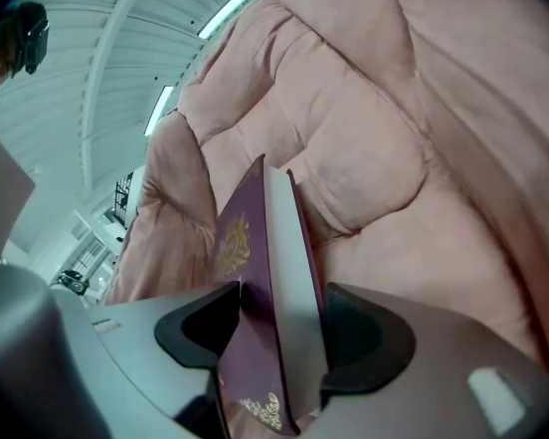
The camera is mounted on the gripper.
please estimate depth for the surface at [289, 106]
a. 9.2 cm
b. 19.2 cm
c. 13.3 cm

b

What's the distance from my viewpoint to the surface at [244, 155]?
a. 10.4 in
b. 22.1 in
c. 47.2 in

a

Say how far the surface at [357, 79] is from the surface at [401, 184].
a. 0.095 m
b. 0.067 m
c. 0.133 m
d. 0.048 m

c

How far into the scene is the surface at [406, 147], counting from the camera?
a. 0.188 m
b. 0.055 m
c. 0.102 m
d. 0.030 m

c

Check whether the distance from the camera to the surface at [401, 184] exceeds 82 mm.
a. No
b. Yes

b

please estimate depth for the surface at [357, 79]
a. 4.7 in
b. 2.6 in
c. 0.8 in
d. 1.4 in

a

